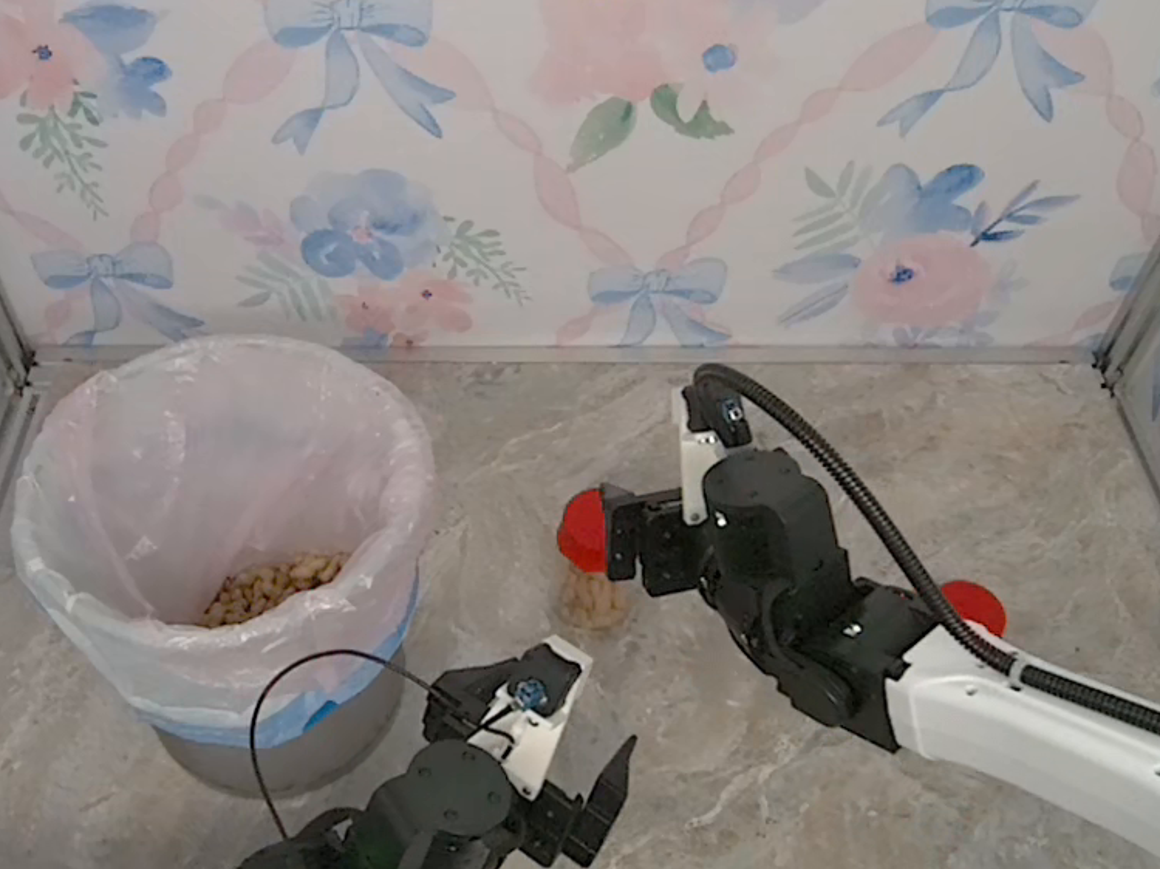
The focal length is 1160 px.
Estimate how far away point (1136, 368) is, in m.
1.246
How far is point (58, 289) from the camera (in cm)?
120.2
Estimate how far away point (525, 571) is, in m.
1.066
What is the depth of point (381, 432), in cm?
80.5
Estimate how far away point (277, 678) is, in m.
0.647
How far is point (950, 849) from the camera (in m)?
0.903
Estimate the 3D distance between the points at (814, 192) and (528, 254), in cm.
28.5
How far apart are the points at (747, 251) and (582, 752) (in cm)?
53.8
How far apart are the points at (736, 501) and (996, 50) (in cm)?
60.7
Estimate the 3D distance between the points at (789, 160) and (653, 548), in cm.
50.3
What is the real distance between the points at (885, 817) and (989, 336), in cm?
59.1
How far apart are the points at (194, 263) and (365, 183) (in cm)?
20.8
